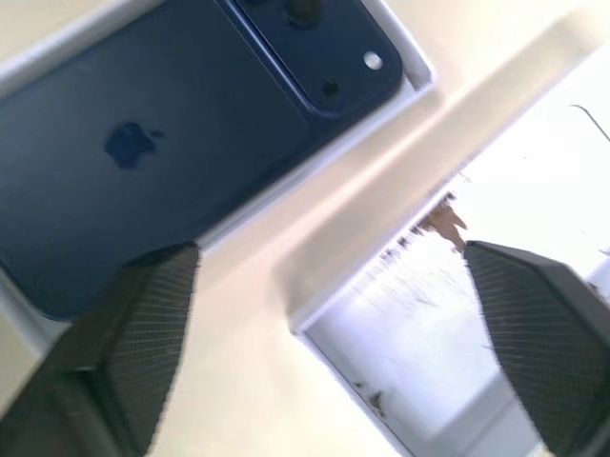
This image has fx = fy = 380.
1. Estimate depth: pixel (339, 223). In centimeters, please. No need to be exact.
About 18 cm
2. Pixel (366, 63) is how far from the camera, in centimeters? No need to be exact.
About 16 cm
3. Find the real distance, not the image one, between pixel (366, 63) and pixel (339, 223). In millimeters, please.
About 70 mm
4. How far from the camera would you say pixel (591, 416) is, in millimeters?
About 62 mm
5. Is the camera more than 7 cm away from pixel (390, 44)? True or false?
True
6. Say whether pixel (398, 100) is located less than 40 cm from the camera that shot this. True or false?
True
